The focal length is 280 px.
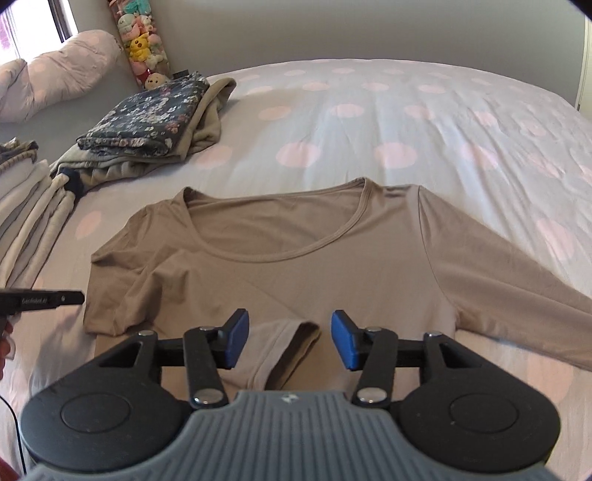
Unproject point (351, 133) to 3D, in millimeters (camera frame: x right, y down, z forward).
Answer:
(95, -185, 450)

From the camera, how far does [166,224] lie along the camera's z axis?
13.94 inches

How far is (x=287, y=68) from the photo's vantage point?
80.9 cm

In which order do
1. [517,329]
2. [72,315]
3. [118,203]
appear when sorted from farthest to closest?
[118,203]
[72,315]
[517,329]

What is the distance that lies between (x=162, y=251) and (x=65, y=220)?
35.5cm

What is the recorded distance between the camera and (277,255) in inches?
11.58

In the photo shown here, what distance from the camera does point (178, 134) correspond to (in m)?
0.45

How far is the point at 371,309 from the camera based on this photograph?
24.1 centimetres

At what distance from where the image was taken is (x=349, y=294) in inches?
10.02

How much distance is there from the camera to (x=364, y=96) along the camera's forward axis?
56.4cm

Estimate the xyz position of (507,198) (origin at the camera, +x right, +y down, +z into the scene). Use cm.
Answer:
(29.7, -6.2, 30.3)

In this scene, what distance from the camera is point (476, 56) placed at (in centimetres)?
116.8

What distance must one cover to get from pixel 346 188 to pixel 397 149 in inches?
5.23

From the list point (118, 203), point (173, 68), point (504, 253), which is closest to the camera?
point (504, 253)

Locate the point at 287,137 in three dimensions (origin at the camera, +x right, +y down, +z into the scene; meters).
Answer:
(-0.014, -0.180, 0.465)

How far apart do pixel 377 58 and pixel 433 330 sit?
5.660 feet

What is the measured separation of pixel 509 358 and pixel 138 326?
37.9 centimetres

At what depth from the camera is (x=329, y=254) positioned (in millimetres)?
287

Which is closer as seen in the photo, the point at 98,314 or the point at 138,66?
the point at 98,314

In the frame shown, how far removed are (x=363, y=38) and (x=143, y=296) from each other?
1756mm

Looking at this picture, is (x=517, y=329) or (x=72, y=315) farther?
(x=72, y=315)

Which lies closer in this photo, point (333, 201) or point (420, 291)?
point (420, 291)

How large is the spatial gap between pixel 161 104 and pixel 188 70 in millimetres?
1589
